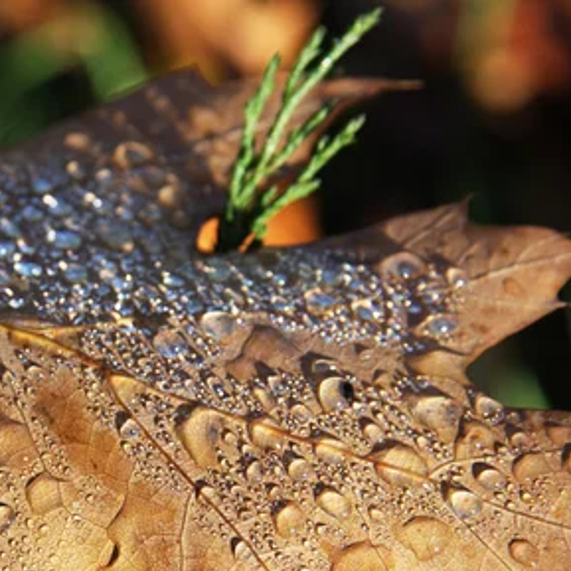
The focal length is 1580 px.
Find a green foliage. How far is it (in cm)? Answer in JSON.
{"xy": [285, 143], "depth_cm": 16.4}
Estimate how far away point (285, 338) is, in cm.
14.5
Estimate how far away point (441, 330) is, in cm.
14.8
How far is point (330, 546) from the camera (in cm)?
13.6
